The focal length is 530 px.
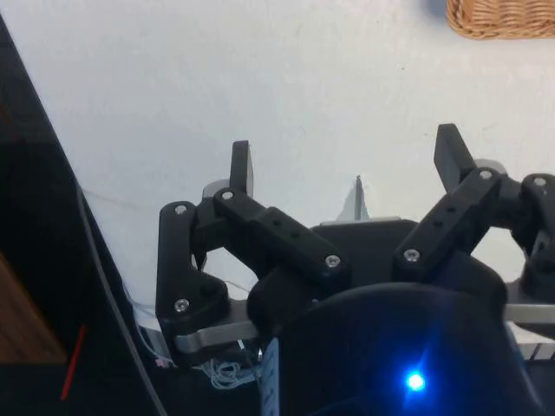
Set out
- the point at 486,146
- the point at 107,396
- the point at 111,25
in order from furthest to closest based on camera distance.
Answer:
the point at 107,396, the point at 486,146, the point at 111,25

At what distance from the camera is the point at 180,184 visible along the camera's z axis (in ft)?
2.358

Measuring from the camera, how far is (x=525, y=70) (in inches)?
23.23

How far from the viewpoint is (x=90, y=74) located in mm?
597

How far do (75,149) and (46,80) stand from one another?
101mm

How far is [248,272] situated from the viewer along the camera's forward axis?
85.2 cm

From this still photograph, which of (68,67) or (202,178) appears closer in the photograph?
(68,67)

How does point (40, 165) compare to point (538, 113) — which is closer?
point (538, 113)

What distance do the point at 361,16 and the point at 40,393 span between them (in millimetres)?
983

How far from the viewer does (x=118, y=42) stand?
1.868 ft

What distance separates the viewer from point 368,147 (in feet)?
2.197

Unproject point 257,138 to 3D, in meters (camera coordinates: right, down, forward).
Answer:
(-0.028, -0.099, 0.661)

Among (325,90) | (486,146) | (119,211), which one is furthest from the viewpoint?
(119,211)

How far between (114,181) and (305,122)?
274 mm

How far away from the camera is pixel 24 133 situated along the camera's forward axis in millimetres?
1535

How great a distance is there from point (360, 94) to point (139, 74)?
0.253m

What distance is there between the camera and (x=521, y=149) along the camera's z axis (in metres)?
0.669

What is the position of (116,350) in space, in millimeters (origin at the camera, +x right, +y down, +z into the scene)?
(-354, 291, 1157)

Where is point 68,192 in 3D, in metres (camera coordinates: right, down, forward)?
(-0.564, -0.065, 1.419)

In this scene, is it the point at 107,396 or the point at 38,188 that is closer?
the point at 107,396

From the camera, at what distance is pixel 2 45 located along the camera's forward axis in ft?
4.538

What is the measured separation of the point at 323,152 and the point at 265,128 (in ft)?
0.267

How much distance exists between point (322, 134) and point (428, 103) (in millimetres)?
130
